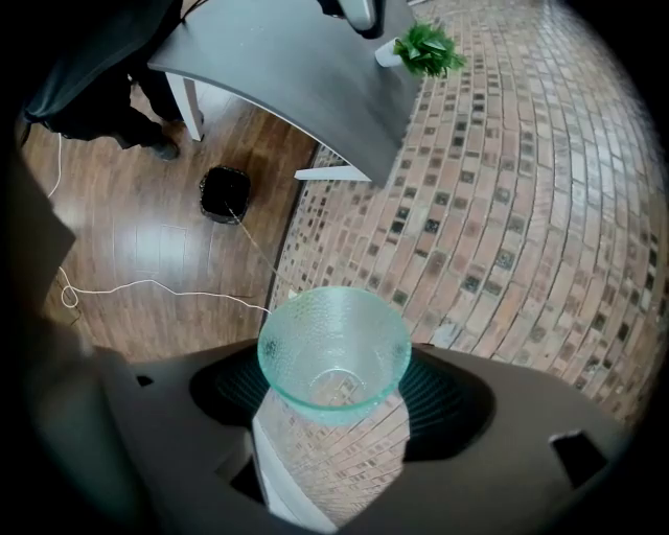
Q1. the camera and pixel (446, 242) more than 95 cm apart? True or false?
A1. false

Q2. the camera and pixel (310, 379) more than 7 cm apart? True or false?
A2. true

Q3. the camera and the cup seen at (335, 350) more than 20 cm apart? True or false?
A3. false

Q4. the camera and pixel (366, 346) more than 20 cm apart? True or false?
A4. false

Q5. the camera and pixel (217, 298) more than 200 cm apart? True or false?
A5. false

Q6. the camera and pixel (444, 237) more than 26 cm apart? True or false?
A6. true

